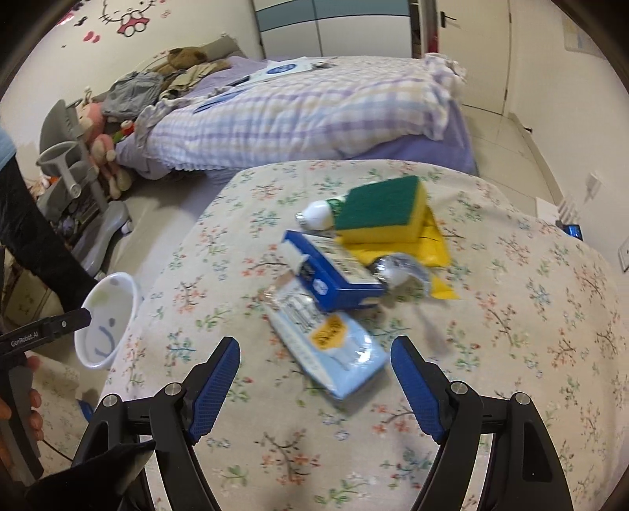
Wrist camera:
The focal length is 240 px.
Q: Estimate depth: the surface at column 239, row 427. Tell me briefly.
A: Close to 0.177 m.
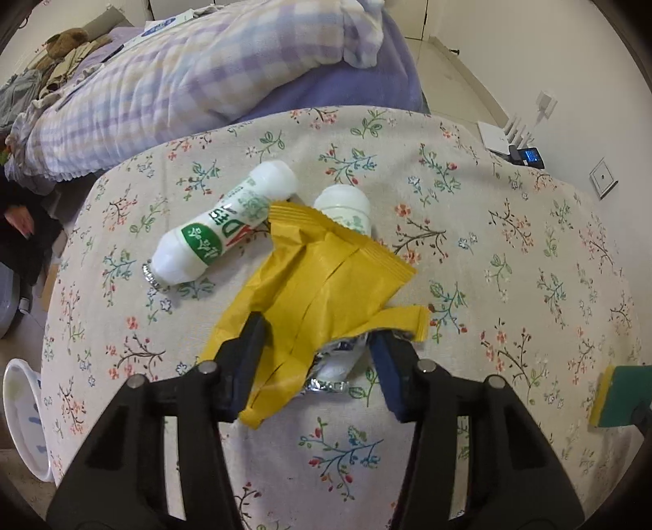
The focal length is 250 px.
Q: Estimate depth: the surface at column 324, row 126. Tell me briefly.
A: Close to 0.193 m.
